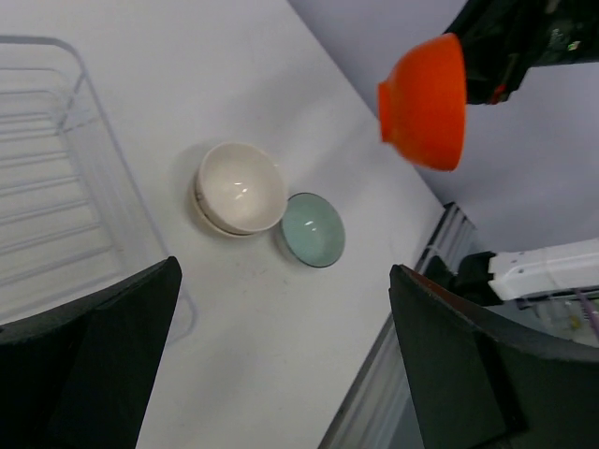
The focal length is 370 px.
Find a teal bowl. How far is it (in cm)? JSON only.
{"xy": [313, 231], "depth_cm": 56.3}
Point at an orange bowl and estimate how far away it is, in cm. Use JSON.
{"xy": [423, 93], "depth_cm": 27.1}
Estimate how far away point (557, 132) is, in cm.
67.5
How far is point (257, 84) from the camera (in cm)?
63.7
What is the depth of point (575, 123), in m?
0.653
